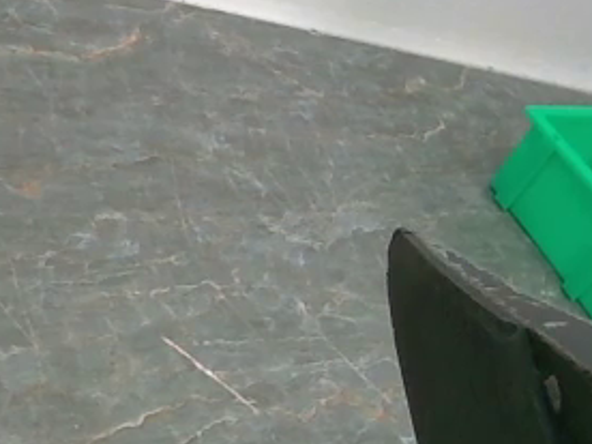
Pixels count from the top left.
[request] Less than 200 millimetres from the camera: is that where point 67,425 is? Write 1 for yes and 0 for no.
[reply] 0
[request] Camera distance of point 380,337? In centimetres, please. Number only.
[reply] 56.2
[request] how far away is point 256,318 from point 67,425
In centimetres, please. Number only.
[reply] 14.4
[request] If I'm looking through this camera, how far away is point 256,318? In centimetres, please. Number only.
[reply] 53.3
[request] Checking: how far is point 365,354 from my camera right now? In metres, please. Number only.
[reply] 0.548
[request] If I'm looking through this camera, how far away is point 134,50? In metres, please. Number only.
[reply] 0.673
